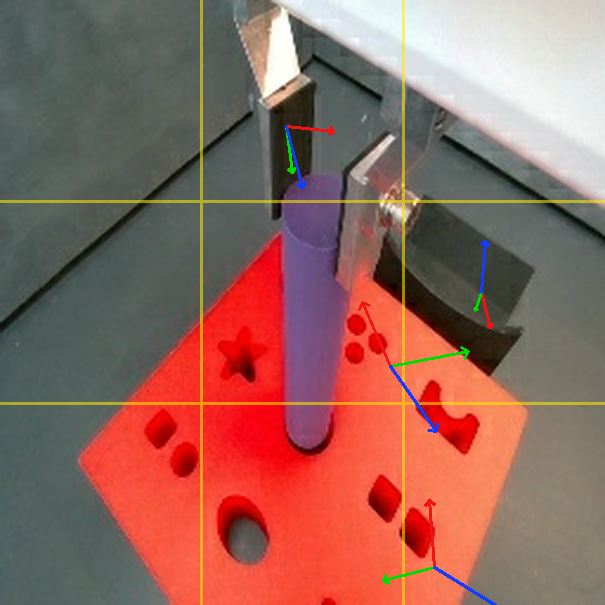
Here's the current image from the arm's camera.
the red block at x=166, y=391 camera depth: 269 millimeters
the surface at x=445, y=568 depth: 224 millimeters
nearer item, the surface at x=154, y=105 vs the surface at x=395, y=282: The surface at x=395, y=282
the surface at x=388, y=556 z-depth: 227 millimeters
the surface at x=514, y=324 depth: 363 millimeters
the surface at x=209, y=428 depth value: 258 millimeters
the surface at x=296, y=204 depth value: 153 millimeters
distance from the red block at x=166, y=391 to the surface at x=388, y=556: 172 millimeters
